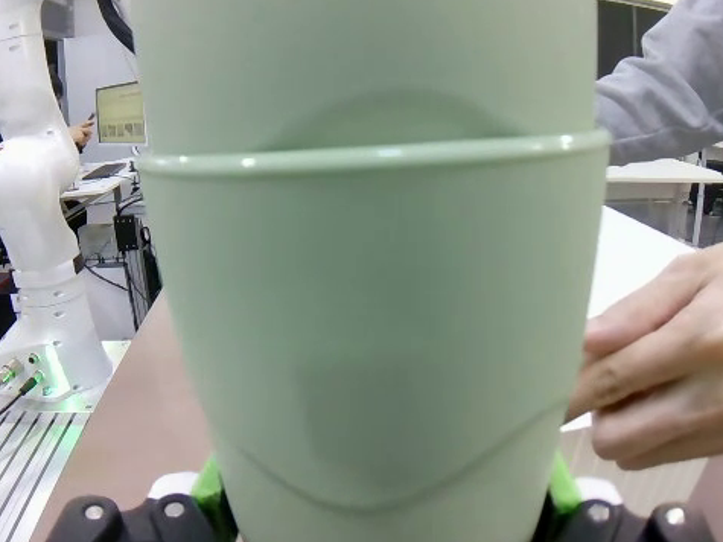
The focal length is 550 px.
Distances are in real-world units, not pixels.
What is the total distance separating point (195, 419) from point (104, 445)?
0.305ft

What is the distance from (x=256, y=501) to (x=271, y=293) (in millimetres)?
41

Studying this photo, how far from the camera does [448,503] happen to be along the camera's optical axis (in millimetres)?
76

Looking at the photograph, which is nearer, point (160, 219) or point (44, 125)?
point (160, 219)

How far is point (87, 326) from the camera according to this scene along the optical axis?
78.9cm

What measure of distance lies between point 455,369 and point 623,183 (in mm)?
1973

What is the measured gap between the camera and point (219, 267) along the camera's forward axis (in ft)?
0.211

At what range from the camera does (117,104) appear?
9.861ft

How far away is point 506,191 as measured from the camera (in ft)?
0.190

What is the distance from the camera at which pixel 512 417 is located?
72 millimetres

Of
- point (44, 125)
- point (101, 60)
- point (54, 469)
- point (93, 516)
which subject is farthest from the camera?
point (101, 60)

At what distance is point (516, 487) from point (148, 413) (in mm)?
493

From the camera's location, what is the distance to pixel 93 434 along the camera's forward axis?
463 millimetres

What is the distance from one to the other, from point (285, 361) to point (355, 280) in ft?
0.048

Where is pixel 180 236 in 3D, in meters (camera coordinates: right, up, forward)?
(-0.023, 0.004, 0.066)

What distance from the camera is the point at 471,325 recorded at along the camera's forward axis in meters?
0.063

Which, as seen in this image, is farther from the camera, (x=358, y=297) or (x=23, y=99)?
(x=23, y=99)

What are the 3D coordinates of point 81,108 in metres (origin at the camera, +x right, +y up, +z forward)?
(-3.174, 1.833, 5.442)

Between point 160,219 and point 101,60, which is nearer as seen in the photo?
point 160,219

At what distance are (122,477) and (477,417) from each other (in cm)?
43.0

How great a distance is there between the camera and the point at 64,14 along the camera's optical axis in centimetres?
520.1

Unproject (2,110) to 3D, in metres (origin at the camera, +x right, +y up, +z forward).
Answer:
(-0.509, 0.226, 0.634)

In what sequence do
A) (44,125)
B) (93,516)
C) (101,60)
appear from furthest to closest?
(101,60)
(44,125)
(93,516)
